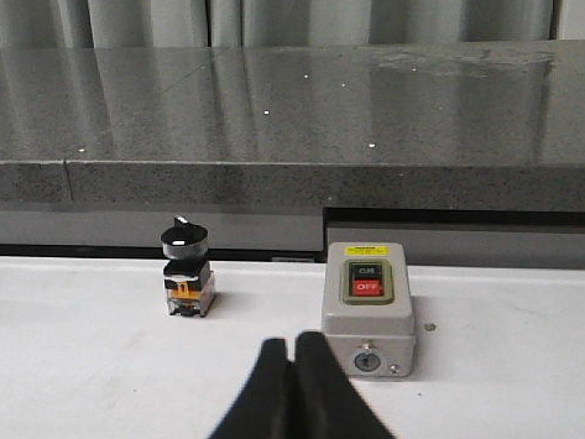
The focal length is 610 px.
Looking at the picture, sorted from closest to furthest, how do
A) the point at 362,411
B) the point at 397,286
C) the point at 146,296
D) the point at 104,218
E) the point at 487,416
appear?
the point at 362,411
the point at 487,416
the point at 397,286
the point at 146,296
the point at 104,218

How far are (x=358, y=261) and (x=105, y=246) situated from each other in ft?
0.837

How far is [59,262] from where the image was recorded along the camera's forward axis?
0.558 metres

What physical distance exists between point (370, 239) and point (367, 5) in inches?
24.68

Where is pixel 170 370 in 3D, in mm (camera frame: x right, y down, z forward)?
(-83, 102, 413)

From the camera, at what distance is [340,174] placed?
0.496 metres

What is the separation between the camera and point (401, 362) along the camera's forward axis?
0.388 m

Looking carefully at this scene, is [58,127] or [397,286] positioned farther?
[58,127]

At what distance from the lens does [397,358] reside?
1.269ft

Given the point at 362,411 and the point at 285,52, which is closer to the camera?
the point at 362,411

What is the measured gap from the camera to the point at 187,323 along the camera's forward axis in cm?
46.3

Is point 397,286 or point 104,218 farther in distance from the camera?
point 104,218

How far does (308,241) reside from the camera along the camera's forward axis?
54.3cm

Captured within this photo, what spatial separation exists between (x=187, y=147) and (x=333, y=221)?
14.8 centimetres

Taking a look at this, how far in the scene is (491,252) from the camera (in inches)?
20.61

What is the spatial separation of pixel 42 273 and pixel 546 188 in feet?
1.409

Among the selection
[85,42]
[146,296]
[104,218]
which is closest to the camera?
[146,296]

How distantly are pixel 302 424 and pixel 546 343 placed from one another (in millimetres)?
386

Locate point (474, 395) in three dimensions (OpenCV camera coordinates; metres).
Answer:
(0.113, 0.109, 0.381)

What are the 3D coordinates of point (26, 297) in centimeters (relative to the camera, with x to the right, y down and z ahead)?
(-22.0, 6.4, 50.5)

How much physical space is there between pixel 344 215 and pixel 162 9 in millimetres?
698

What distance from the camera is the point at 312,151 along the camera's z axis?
0.528 m

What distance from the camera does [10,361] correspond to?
42.7 cm
